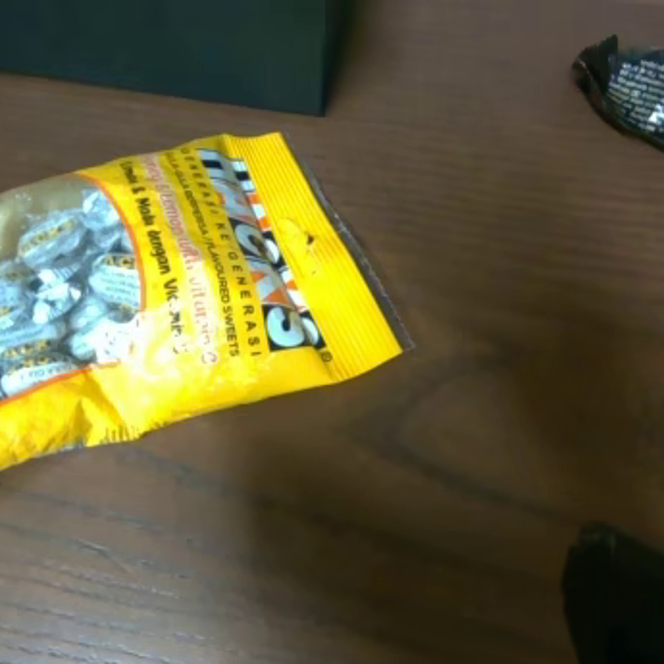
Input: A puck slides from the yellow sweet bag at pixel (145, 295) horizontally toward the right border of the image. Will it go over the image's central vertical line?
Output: yes
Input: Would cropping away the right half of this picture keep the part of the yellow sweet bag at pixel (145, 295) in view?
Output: yes
